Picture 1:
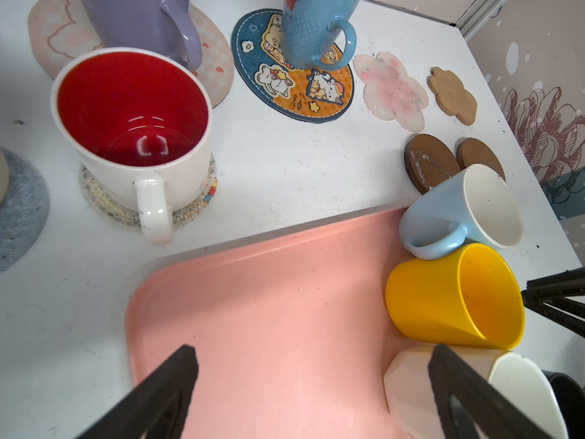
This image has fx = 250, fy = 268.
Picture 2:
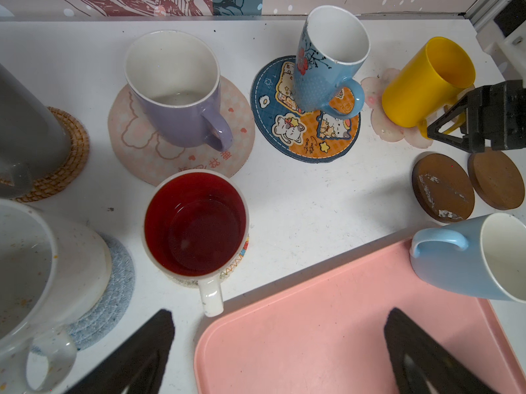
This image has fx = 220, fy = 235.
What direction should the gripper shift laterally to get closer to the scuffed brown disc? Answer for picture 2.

Right.

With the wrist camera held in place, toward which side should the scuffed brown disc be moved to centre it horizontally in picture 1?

Left.

